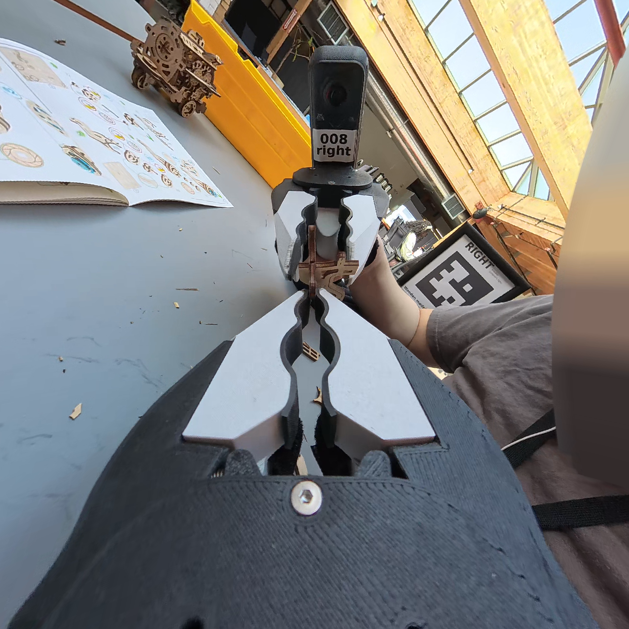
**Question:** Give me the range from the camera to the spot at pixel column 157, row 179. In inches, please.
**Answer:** The distance from the camera to the spot at pixel column 157, row 179 is 9.0 in.

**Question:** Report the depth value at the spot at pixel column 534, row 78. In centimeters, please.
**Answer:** In this image, the depth of the spot at pixel column 534, row 78 is roughly 316.7 cm.

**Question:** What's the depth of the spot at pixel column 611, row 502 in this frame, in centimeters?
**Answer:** The distance between the lens and the spot at pixel column 611, row 502 is 19.2 cm.

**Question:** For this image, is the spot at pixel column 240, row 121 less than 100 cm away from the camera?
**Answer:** Yes

